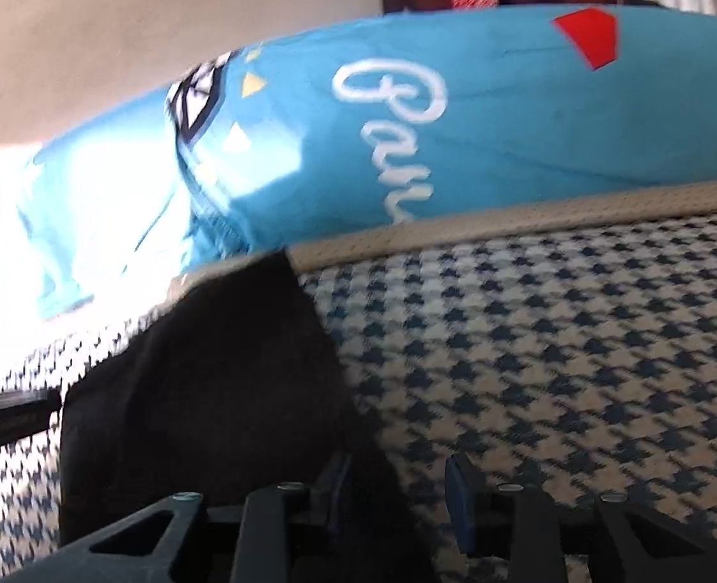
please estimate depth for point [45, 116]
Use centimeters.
80
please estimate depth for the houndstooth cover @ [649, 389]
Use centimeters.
21
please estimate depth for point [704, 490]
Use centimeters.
16
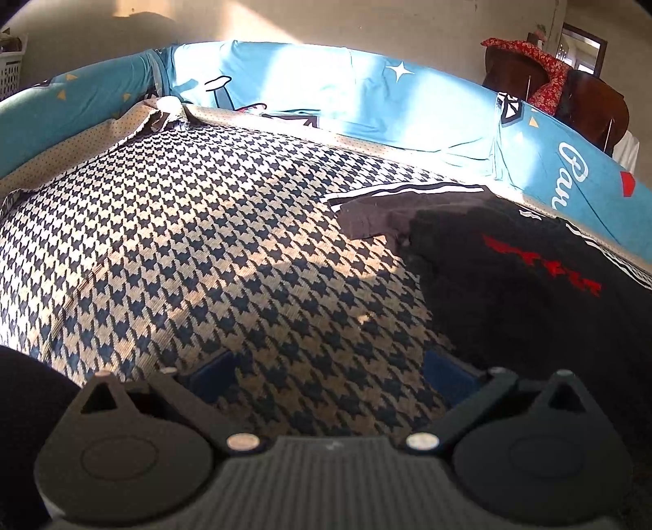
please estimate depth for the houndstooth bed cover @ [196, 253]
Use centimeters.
26
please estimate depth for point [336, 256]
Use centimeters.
28
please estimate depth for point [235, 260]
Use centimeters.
26
